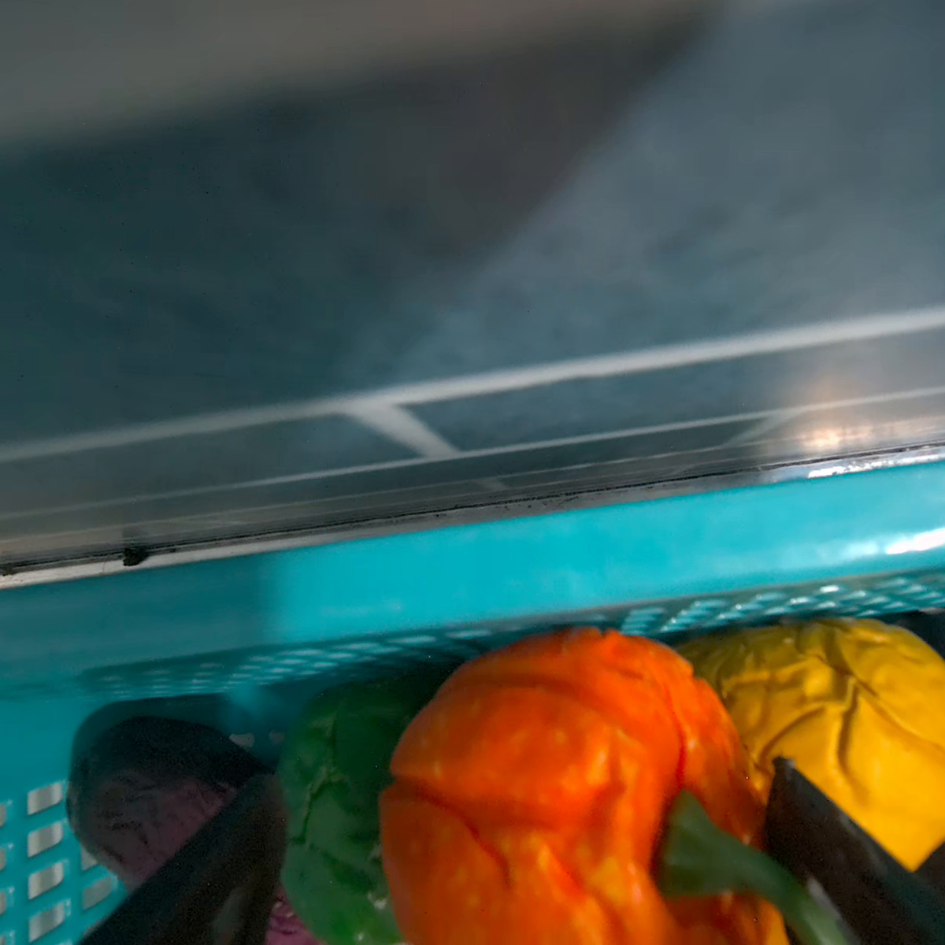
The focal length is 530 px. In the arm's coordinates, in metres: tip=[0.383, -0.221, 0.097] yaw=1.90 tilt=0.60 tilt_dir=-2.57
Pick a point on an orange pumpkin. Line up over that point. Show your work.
Orange pumpkin: at (546, 759)
Where the gripper would land: (508, 797)
Gap right in the picture ≈ 0.008 m
Gap up in the picture ≈ 0.011 m
Picture right, in the arm's axes = (cos(yaw), sin(yaw)) = (cos(1.90), sin(1.90)) = (-0.323, 0.946)
Picture up, in the arm's axes = (-sin(yaw), cos(yaw)) = (-0.946, -0.323)
Move = gap right × picture right + gap up × picture up = 0.008 × (-0.323, 0.946) + 0.011 × (-0.946, -0.323) = (-0.013, 0.004) m
Target = tip + move = (0.383, -0.221) + (-0.013, 0.004) = (0.370, -0.217) m
Distance to move = √((-0.013)² + 0.004²) = 0.014 m
Lined up to begin with (within 0.02 m)? 0.014 < 0.02, so yes
